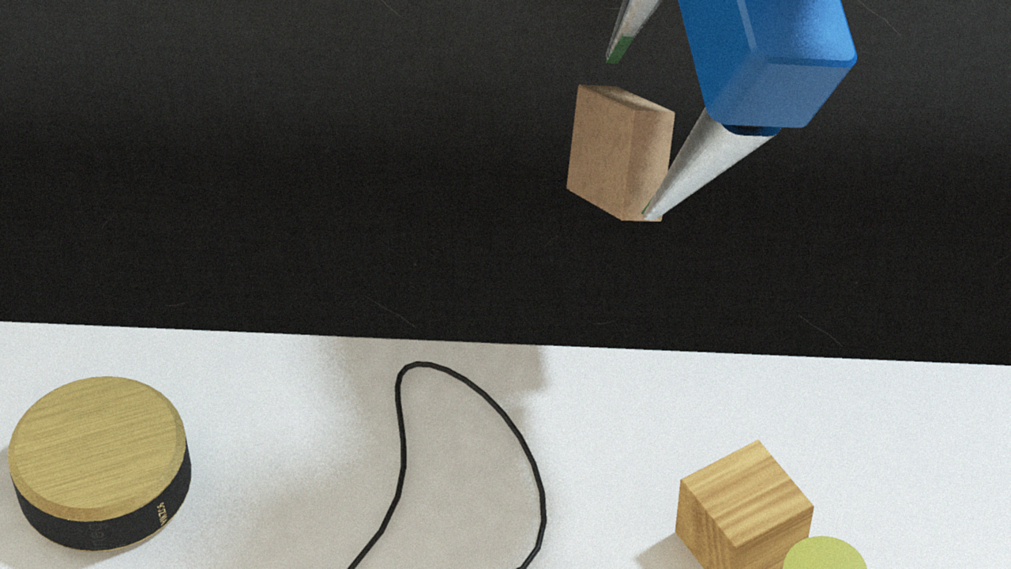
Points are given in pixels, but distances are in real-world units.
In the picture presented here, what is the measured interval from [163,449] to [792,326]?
415 mm

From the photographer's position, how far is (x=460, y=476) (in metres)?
1.097

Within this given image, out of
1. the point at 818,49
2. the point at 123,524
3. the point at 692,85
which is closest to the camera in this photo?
the point at 818,49

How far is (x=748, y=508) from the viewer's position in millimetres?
1032

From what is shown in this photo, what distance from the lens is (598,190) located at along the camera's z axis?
108.6 cm

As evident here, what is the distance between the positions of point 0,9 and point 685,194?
1.236 ft

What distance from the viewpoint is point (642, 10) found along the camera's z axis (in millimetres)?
1065

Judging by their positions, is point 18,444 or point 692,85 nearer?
point 18,444

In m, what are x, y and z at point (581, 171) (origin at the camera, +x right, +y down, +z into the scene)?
(0.038, -0.056, 1.105)

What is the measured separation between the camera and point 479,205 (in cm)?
124.1

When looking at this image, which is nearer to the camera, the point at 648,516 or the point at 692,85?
the point at 648,516

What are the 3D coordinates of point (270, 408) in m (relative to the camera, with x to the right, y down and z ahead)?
(-0.119, 0.062, 1.124)

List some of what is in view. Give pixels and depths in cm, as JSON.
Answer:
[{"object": "can", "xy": [100, 463], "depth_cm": 106.0}]

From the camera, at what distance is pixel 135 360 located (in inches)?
45.03

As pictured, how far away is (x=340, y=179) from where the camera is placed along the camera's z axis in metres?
1.231

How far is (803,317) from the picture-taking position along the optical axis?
1.301m

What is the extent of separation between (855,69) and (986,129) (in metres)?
0.083

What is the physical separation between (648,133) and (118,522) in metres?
0.311
